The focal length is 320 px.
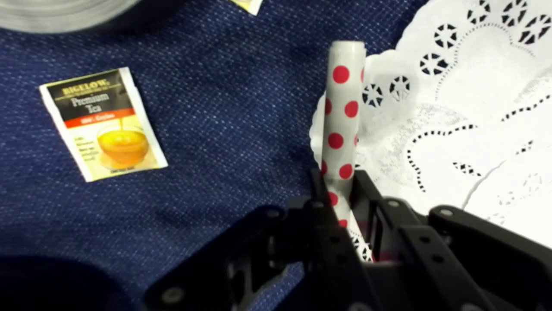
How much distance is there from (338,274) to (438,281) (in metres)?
0.02

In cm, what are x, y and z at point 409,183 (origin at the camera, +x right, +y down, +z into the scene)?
(8.7, 1.8, 21.1)

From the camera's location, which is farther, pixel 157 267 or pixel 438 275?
pixel 157 267

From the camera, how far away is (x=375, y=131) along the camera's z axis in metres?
0.20

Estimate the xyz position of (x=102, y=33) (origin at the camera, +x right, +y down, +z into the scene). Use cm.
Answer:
(-9.4, -6.6, 16.8)

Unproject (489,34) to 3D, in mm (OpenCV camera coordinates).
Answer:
(114, -67, 172)

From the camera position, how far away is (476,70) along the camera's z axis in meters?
0.18

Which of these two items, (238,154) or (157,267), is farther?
(157,267)

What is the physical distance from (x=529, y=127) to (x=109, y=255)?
11.52 inches

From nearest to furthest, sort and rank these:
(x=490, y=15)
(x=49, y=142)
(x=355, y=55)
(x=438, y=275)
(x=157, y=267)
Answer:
(x=438, y=275) → (x=355, y=55) → (x=490, y=15) → (x=49, y=142) → (x=157, y=267)

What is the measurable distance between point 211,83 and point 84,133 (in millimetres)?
83

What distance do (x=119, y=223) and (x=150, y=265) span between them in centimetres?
4.0

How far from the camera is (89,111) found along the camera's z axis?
0.18 m

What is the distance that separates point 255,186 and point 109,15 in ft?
0.41

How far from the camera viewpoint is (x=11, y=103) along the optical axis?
0.18 m

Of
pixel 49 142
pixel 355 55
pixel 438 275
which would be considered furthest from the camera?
pixel 49 142

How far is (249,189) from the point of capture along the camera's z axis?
0.21 meters

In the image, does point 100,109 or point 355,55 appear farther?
point 100,109

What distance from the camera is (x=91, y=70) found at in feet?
0.58

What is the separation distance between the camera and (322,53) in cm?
17.6

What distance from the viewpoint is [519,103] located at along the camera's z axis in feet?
0.62

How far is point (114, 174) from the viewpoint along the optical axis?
0.20 metres

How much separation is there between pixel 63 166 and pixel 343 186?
0.17m
